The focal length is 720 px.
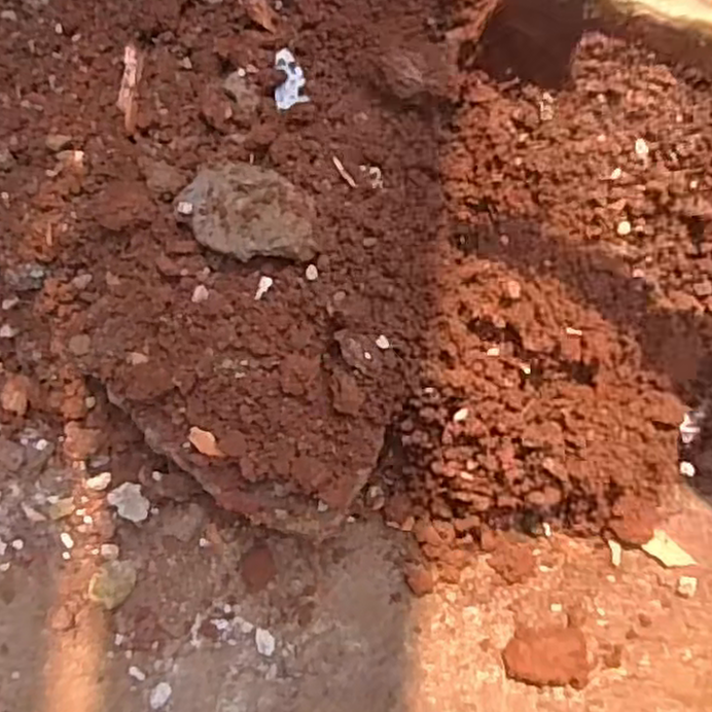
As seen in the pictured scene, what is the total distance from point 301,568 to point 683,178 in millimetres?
373

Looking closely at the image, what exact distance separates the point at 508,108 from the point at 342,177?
113 millimetres

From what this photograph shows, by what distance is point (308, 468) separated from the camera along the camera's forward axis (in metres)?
0.450

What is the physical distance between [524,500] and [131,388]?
259 mm

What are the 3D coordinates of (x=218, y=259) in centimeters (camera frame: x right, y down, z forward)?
(-8.6, -6.0, 44.1)

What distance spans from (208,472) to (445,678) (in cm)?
23.7

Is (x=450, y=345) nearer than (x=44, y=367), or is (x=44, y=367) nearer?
(x=450, y=345)

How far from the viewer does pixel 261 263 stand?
1.408 feet

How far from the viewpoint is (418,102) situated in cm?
43.7

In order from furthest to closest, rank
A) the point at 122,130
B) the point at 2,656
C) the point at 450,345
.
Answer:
the point at 2,656, the point at 122,130, the point at 450,345

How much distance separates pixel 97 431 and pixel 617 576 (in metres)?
0.384

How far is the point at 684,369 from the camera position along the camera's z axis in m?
0.479

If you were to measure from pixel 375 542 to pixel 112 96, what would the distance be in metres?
0.365

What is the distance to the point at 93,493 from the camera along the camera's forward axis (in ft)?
1.854

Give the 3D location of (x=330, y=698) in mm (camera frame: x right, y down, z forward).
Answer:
(-20, 254, 566)

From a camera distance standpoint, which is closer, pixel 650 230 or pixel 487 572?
pixel 650 230

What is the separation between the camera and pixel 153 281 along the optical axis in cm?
44.8

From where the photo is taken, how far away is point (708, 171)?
1.425 feet

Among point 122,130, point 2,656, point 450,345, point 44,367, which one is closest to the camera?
point 450,345

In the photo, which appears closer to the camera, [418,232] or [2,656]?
[418,232]

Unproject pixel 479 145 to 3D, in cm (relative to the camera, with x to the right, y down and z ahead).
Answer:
(7.8, -13.5, 45.5)

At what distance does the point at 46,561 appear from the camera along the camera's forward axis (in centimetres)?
58.0

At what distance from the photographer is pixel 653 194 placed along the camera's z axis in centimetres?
43.0
